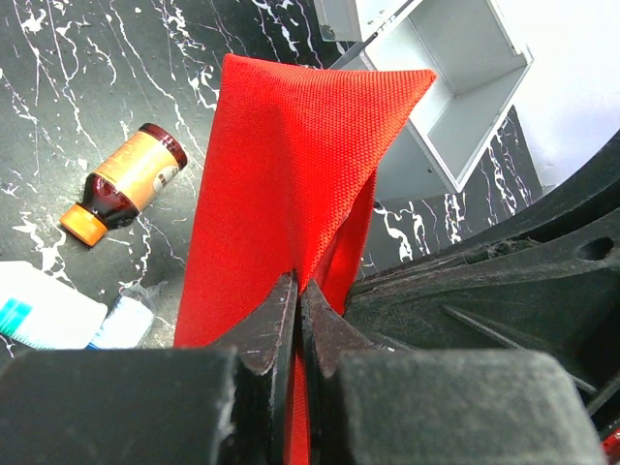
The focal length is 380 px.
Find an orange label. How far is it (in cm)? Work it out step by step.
Location: (140, 169)
Edges: (118, 190), (162, 145)
Apparent size = sqrt((162 - 118)^2 + (190 - 145)^2) = 63 px
Physical size ≈ 4.7 cm
Distance from the camera = focal length * physical size / apparent size = 380 * 4.7 / 63 = 28.3 cm
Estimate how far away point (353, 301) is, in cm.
14.0
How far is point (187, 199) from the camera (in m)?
0.338
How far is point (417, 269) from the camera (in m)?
0.136
